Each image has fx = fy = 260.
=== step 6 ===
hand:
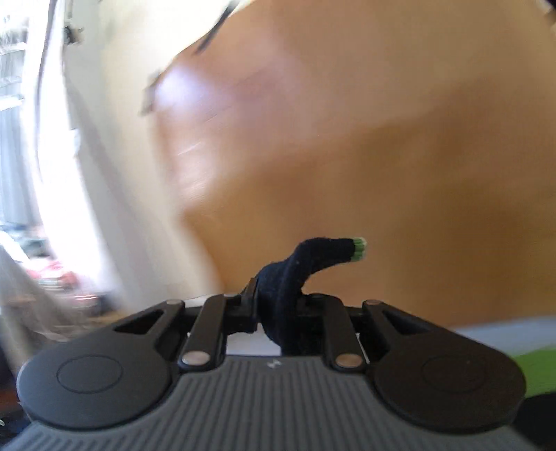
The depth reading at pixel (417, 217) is 0.281m.
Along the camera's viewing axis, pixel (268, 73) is 0.298m out.
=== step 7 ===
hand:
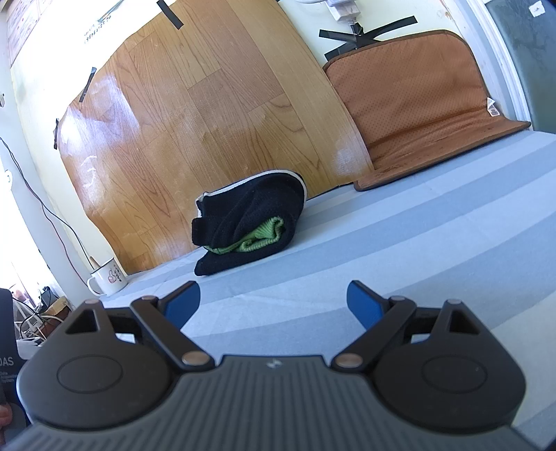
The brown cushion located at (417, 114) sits 0.401m from the camera.
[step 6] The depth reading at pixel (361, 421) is 0.036m.
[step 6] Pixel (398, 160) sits 0.269m from the camera.
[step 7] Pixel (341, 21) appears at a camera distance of 0.380m.
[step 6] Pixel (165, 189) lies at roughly 0.472m from the camera.
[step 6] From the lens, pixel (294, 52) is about 0.272m away.
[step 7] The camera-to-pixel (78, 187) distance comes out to 0.619m.
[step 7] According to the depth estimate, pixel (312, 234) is 0.323m from the camera.
